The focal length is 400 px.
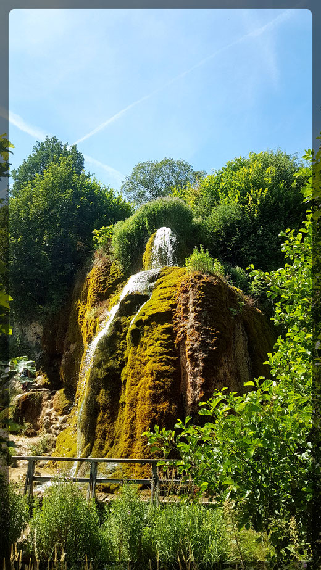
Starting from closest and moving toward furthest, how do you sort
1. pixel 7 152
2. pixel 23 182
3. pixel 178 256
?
pixel 7 152 < pixel 178 256 < pixel 23 182

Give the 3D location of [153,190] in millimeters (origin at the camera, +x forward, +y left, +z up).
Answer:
(26250, 462, 6171)

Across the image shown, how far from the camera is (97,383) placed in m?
8.67

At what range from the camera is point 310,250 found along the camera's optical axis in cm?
291

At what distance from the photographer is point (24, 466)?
11.1 metres

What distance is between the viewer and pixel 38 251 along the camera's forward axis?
15.8m

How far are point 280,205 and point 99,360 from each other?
10088 millimetres

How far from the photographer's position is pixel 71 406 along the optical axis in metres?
12.2

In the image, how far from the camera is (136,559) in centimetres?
399

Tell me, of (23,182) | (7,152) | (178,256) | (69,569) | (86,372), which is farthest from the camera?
(23,182)

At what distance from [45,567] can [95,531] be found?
580mm

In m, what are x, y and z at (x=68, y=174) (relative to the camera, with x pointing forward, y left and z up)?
(17.00, 3.89, 4.65)

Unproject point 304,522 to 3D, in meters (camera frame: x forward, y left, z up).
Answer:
(2.53, -0.90, -1.49)

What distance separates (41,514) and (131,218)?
10469mm

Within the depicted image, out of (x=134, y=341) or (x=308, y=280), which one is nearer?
(x=308, y=280)

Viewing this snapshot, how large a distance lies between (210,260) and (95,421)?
13.7 feet

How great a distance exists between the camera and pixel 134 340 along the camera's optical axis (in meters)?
8.41

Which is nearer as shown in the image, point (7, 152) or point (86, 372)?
point (7, 152)

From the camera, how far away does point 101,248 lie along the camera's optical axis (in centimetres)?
1388

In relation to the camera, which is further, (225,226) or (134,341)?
(225,226)

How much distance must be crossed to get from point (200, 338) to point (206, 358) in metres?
0.38

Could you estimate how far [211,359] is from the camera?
726 centimetres

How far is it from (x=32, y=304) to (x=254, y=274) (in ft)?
45.5
